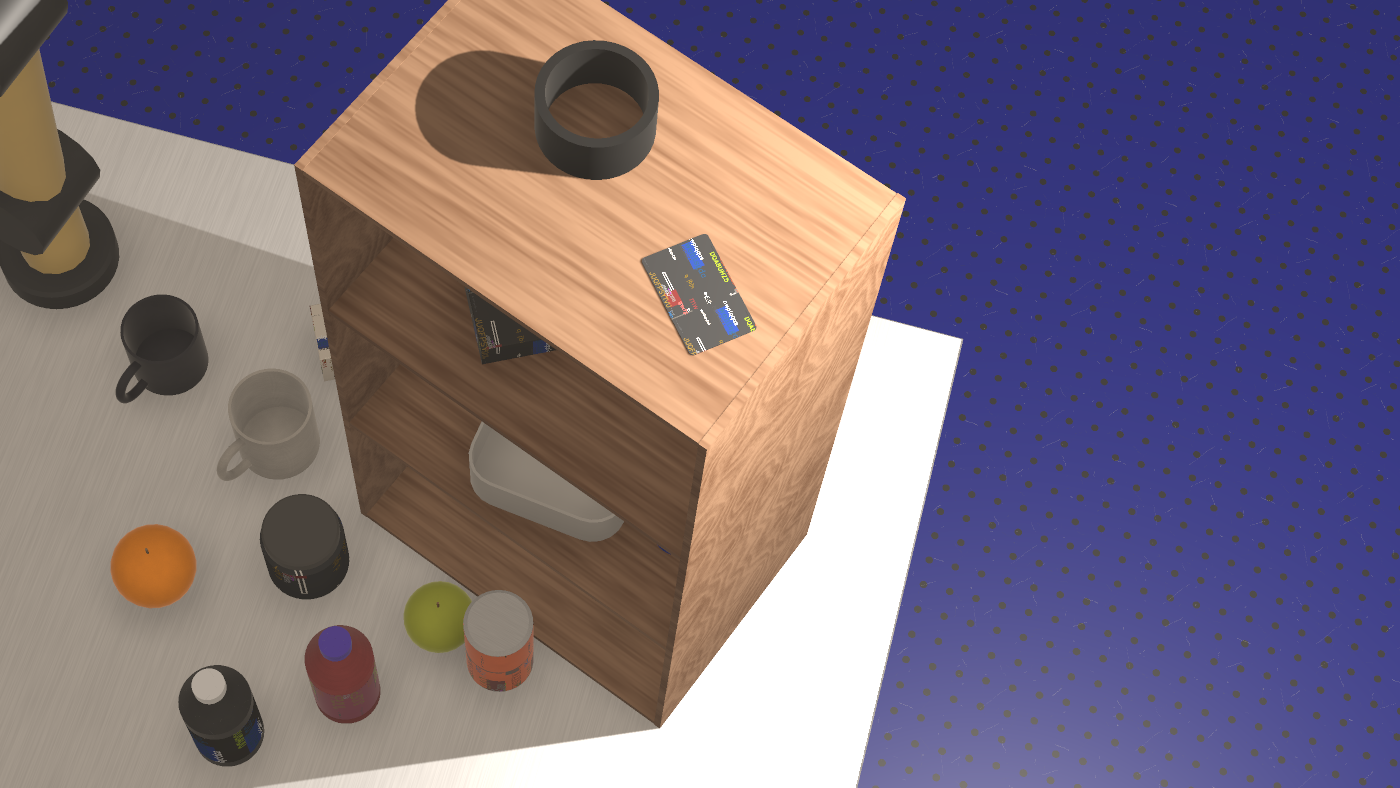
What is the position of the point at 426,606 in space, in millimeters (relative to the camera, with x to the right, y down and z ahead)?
(-265, 206, 2284)

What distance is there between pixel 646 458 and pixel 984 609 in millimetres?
1322

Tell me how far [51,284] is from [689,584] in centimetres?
86.1

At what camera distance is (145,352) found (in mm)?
2439

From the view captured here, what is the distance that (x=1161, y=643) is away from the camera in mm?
3140

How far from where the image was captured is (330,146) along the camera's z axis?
174.5 cm

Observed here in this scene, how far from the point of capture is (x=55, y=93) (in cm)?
337.5

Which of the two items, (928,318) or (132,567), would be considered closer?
(132,567)

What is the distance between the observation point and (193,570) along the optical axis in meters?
2.304

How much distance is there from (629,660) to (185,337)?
0.578m

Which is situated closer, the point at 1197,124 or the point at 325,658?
the point at 325,658

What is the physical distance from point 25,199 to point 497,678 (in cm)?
65.3

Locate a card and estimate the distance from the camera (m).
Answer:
(699,294), 1.713 m

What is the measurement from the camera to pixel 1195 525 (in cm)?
321.2

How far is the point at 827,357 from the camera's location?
6.148ft

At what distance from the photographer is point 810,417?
6.491ft

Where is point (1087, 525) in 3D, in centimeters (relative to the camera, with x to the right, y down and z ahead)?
(52.7, 17.9, 320.2)

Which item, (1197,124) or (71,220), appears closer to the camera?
(71,220)
